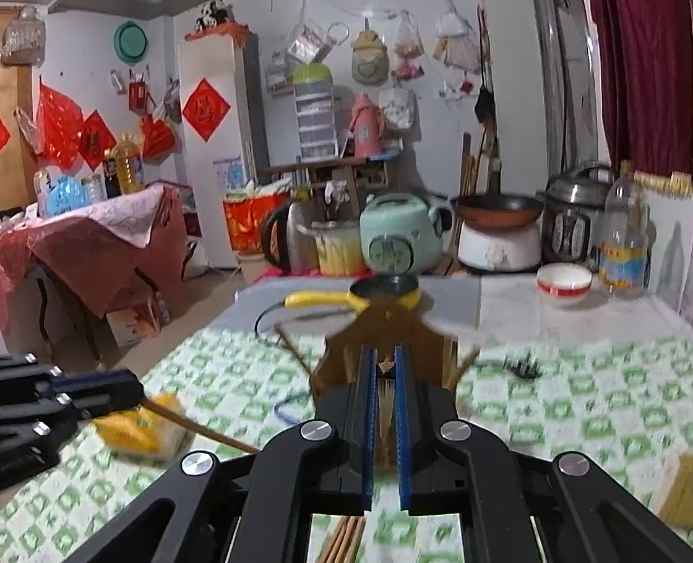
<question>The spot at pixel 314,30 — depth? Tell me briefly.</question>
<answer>I'd estimate 2.210 metres.</answer>
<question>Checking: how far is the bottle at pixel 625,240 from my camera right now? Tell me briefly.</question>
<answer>About 0.627 metres.</answer>
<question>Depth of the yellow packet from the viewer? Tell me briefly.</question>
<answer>I'd say 0.424 metres.</answer>
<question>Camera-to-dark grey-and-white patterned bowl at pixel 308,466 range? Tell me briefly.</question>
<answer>I can't see the dark grey-and-white patterned bowl here.</answer>
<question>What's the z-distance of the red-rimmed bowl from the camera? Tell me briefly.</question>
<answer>I'd estimate 0.665 metres.</answer>
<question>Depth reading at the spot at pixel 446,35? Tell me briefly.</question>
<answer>Somewhere near 1.970 metres.</answer>
